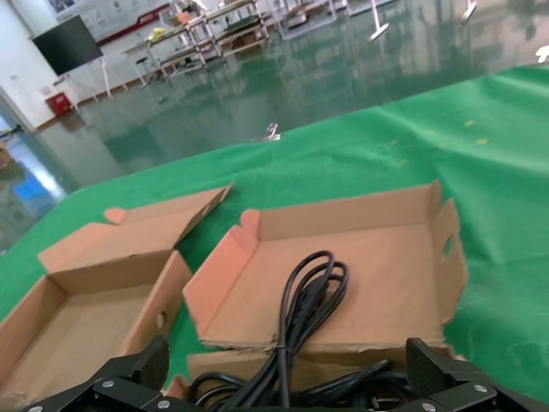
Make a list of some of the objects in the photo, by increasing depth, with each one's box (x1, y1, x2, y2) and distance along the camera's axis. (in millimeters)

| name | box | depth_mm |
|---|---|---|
| black coiled cable | [188, 251, 413, 412] | 303 |
| open cardboard box | [184, 182, 467, 387] | 349 |
| open cardboard box | [0, 186, 230, 408] | 501 |
| black monitor | [33, 16, 103, 76] | 5952 |
| red box | [45, 93, 72, 118] | 6406 |

